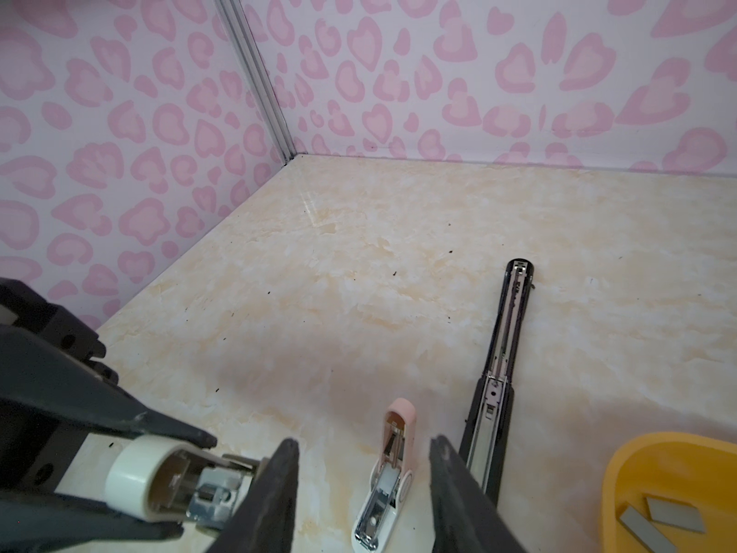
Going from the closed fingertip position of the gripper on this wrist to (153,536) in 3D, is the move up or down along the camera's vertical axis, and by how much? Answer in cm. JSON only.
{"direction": "down", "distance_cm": 2.6}

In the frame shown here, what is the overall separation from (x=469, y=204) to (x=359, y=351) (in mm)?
281

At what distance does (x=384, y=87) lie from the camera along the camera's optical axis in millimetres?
594

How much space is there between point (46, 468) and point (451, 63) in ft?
2.029

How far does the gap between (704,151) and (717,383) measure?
1.089 ft

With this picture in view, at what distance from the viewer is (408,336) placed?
35.5 centimetres

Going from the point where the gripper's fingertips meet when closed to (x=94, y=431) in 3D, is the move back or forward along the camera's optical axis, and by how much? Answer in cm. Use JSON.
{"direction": "forward", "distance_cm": 4.8}

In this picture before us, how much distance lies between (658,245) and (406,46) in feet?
1.498

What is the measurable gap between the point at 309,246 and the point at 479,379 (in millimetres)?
330

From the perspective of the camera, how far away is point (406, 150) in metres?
0.657

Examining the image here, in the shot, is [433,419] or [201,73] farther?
[201,73]

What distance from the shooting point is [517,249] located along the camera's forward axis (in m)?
0.403

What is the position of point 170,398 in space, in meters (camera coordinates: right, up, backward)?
(-0.244, -0.141, -0.375)

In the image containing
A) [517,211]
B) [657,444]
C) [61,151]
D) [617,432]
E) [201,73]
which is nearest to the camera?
[657,444]

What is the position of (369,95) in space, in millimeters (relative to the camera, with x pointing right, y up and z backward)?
(1, 338, -621)

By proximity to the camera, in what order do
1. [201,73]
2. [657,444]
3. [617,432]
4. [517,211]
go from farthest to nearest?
[201,73] → [517,211] → [617,432] → [657,444]

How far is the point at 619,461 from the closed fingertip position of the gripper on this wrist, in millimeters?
184

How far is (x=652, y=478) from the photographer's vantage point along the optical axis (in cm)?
21.3

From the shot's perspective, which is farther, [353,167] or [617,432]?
[353,167]

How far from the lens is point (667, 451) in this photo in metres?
0.191

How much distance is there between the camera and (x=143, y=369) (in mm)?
419

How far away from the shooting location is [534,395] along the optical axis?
0.283 meters

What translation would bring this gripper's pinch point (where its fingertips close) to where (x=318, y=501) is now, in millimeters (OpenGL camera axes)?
(-41, -132, -173)

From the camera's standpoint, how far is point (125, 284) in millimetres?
603

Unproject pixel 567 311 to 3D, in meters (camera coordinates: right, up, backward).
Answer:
(0.208, -0.034, -0.330)

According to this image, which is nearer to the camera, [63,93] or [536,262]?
[536,262]

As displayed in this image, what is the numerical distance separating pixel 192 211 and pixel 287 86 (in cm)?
34.4
